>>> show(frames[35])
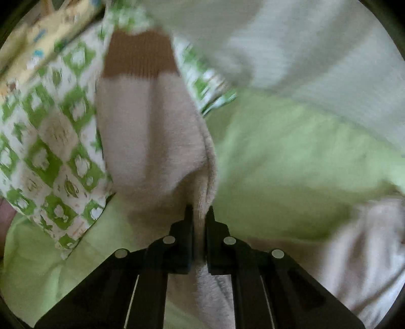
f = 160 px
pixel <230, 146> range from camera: 15.7 centimeters
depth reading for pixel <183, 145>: 11.5 centimeters
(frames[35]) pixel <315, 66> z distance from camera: 11.1 centimeters
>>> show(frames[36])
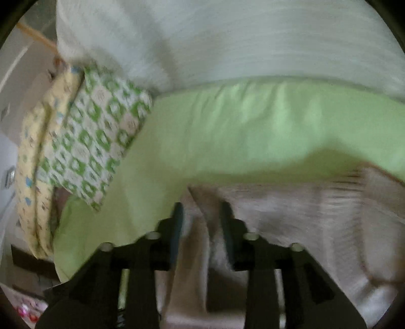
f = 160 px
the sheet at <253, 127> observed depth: 14.5 centimeters
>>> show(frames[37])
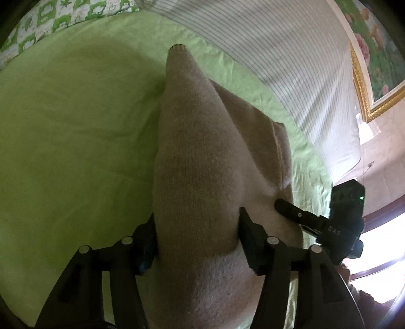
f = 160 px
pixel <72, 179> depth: 10.1 centimeters
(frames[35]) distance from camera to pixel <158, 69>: 11.4 centimeters
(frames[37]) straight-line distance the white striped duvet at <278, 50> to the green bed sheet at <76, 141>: 42.0 centimeters
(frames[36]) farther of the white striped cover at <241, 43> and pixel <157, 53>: pixel <157, 53>
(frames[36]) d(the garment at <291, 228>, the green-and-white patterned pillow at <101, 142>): 37.9 centimeters
